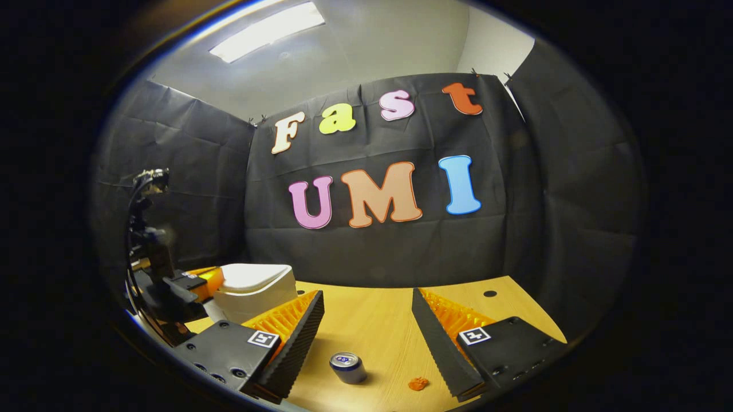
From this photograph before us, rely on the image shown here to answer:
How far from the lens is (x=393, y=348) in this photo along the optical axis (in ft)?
1.203

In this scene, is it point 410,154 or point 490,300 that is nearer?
point 490,300

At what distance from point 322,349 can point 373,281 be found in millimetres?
503

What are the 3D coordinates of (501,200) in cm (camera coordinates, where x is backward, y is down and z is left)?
(-65.2, -11.6, -61.3)

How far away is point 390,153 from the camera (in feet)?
2.742

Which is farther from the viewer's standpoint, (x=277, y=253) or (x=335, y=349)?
(x=277, y=253)

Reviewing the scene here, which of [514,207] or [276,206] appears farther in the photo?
[276,206]

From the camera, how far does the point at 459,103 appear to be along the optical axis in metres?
0.717

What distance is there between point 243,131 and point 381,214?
4.383ft

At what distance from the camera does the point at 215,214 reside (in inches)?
36.71

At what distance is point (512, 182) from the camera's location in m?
0.625

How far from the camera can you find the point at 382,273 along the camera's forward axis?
0.836 metres

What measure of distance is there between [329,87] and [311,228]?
1.288 meters

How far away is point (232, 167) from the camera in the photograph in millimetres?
1074

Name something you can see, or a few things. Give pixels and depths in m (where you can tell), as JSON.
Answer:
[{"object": "small orange crumpled paper", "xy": [418, 383]}, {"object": "pop can", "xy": [347, 367]}, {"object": "wooden table", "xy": [371, 321], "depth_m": 0.523}, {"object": "bin", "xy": [254, 288]}]

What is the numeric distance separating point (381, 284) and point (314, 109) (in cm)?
129.6

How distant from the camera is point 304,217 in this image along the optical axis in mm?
983

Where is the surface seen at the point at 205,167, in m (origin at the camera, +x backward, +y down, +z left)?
(-0.835, -0.407, 0.988)
